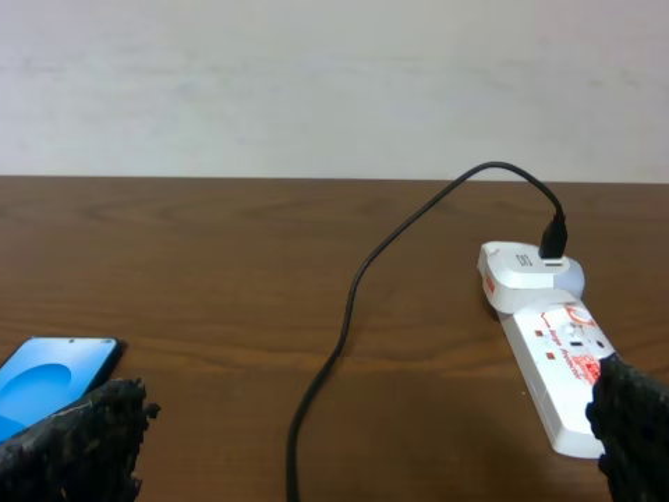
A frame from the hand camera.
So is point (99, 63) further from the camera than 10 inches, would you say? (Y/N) Y.
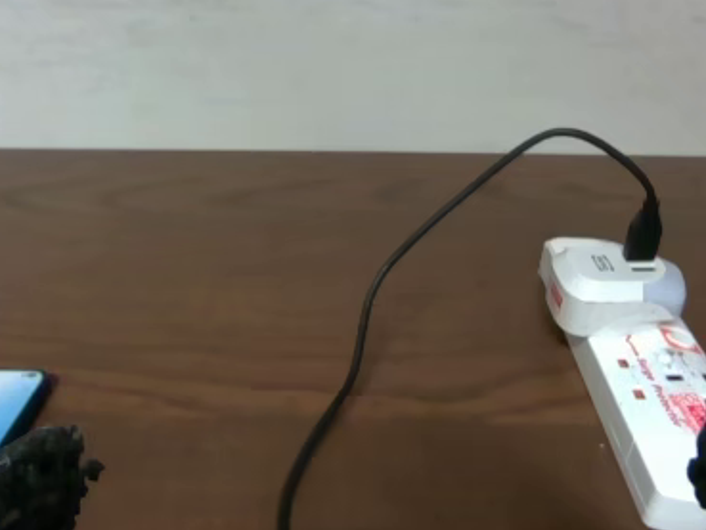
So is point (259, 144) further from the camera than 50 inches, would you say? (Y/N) N.
